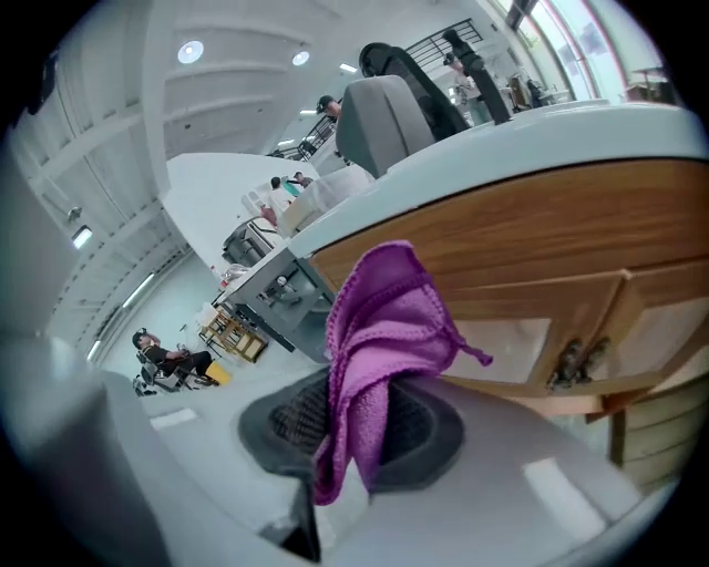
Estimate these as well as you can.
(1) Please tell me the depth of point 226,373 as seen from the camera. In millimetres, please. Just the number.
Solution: 1834
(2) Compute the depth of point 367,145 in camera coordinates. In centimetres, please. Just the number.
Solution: 59
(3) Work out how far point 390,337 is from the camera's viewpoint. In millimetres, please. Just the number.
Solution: 99
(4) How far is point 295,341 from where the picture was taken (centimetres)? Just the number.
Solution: 94
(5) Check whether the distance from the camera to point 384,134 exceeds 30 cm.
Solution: yes
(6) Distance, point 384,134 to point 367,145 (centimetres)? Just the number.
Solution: 11
